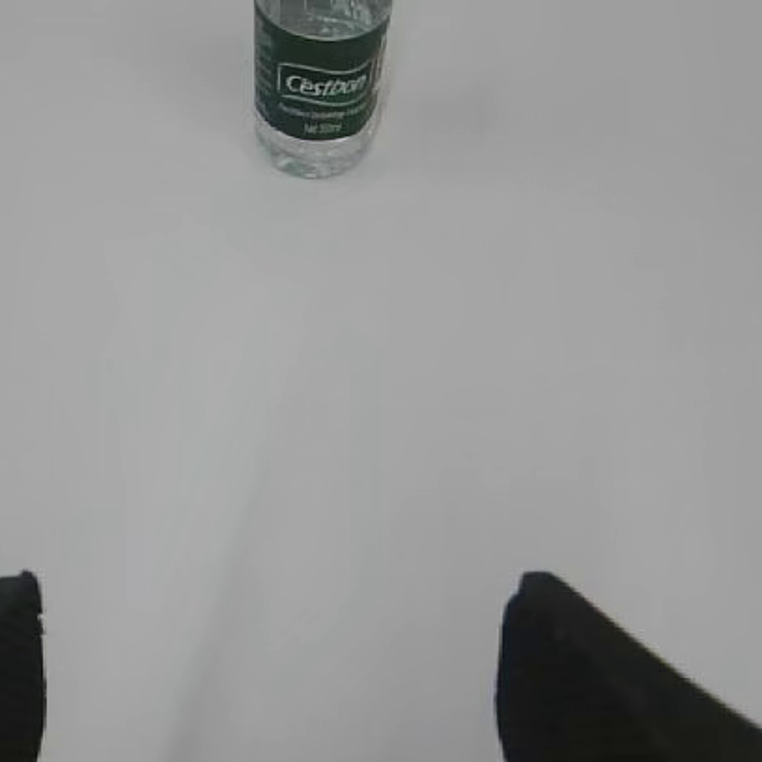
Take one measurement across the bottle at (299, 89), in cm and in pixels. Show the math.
True size ~ 5.9 cm
Opposite edges: (253, 89), (381, 89)
Apparent size = 381 - 253 = 128 px
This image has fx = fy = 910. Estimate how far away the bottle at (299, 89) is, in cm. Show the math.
Depth = focal length * true size / apparent size = 910 * 5.9 / 128 = 41.9 cm
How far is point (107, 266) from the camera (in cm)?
42.2
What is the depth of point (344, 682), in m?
0.33
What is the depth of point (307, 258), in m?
0.43
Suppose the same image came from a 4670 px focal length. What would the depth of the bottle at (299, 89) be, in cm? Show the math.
Depth = focal length * true size / apparent size = 4670 * 5.9 / 128 = 215.3 cm
